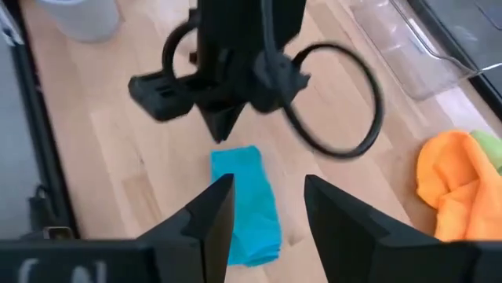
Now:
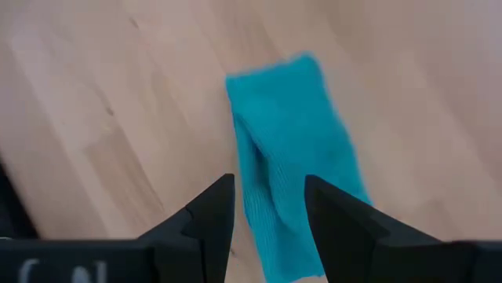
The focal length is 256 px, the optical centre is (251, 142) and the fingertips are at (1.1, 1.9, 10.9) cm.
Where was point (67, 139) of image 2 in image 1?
[113, 173]
